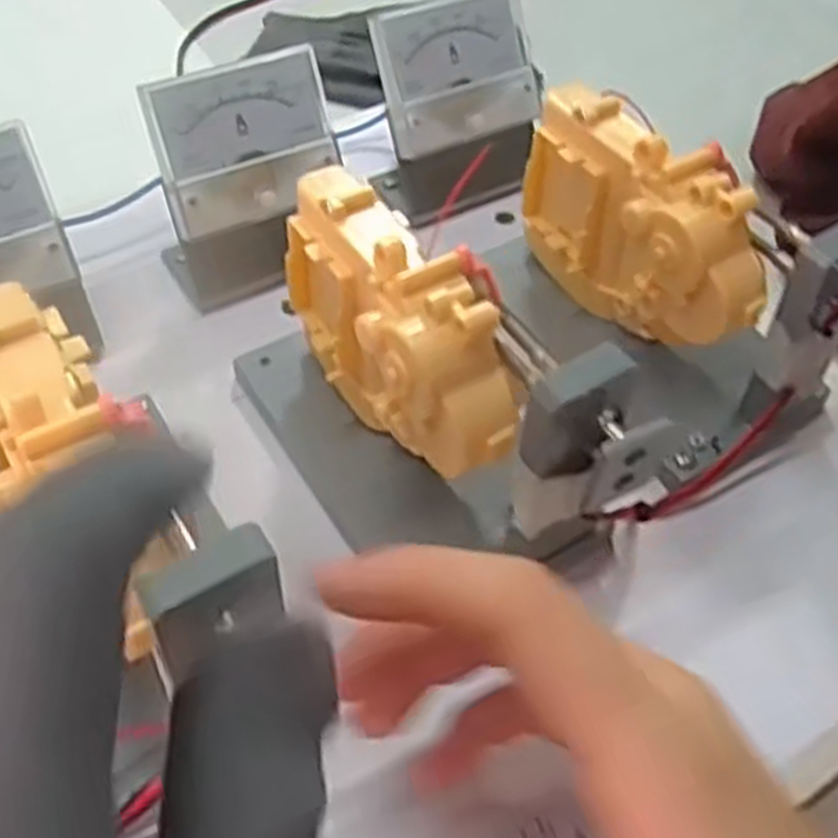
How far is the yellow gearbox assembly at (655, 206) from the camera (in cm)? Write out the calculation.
Edge pixels: (621, 98), (622, 328)
Physical span ≈ 7.6 cm
Span in pixels = √((622 − 621)² + (328 − 98)²) = 230 px
Focal length ≈ 990 px
Distance = focal length × physical span / span in pixels = 990 × 7.6 / 230 = 32.7 cm
